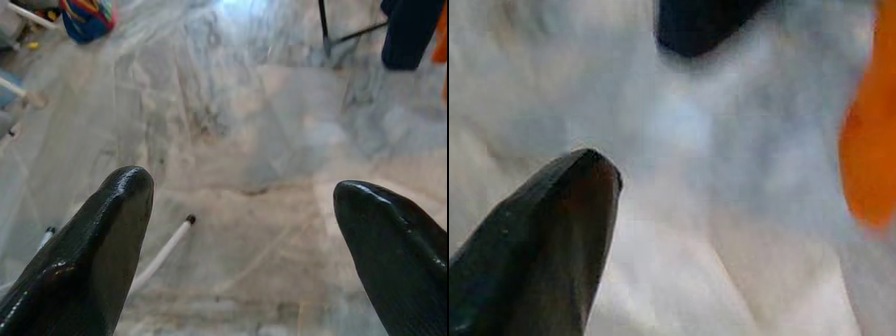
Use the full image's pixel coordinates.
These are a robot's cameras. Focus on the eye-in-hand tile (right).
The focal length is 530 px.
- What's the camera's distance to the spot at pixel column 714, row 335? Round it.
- It's roughly 76 cm from the lens.
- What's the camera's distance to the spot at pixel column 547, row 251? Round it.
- It's roughly 7 cm from the lens.
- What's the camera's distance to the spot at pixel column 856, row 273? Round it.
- It's roughly 77 cm from the lens.
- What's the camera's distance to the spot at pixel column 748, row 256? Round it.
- It's roughly 79 cm from the lens.
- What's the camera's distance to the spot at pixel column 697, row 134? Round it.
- It's roughly 87 cm from the lens.
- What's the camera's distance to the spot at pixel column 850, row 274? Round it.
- It's roughly 77 cm from the lens.
